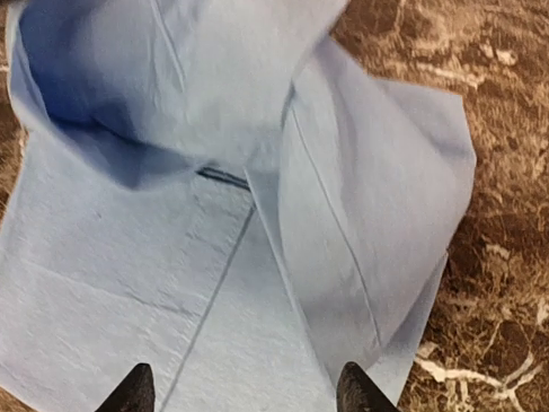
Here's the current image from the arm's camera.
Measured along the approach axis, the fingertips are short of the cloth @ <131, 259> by 12 cm.
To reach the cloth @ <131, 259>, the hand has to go left.
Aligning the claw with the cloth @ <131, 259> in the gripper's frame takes 7 cm to the left and 5 cm down.
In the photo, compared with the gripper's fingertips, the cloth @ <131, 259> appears higher.
